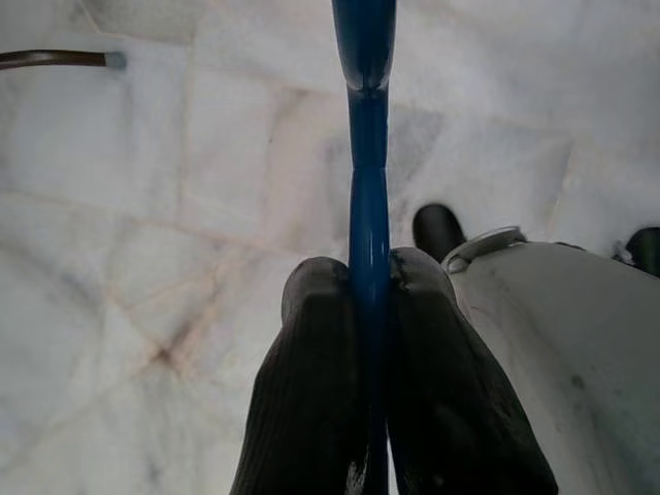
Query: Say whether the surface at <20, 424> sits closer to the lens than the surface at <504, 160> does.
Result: No
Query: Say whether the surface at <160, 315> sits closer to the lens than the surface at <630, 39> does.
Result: No
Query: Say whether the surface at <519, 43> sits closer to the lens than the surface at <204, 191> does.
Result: Yes
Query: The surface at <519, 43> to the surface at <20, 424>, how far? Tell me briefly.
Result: From the surface at <519, 43> to the surface at <20, 424> it is 1083 millimeters.
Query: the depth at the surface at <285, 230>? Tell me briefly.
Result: Measured from the camera, the surface at <285, 230> is 649 millimeters away.
